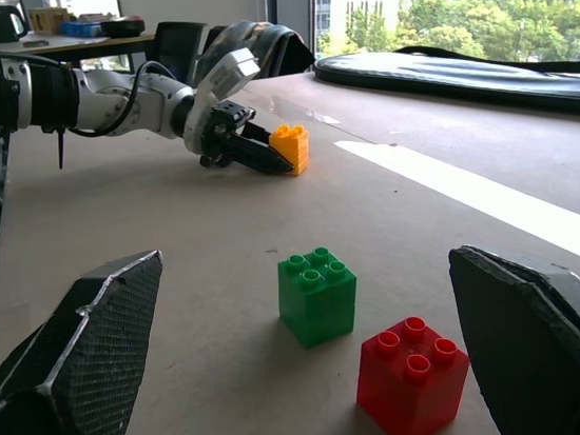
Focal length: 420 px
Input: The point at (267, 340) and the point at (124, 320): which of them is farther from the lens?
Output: the point at (267, 340)
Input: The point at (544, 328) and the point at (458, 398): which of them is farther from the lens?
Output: the point at (458, 398)
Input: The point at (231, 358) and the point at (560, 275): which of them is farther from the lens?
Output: the point at (231, 358)
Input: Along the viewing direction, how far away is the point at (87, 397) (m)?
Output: 0.063 meters
